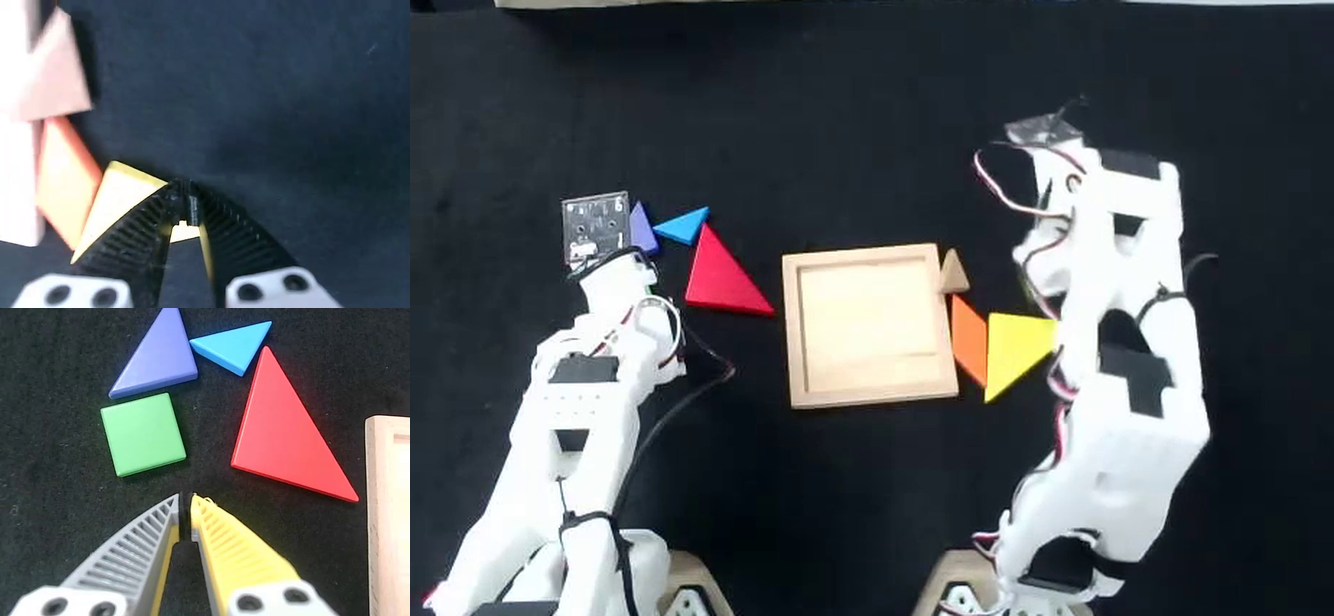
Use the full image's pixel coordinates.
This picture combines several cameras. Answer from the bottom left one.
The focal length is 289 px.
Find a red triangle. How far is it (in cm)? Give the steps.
Position in the image: (281, 439)
Opposite edges: (237, 468), (313, 422)
Size in the image = √((313 - 237)² + (468 - 422)²) = 89 px
Physical size ≈ 5.2 cm
Depth = focal length · physical size / size in the image = 289 · 5.2 / 89 = 16.9 cm
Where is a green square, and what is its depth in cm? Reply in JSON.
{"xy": [143, 434], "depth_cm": 15.7}
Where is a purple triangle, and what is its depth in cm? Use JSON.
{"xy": [160, 359], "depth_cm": 16.4}
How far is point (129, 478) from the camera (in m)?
0.164
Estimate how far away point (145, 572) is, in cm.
8.6
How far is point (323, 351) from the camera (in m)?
0.180
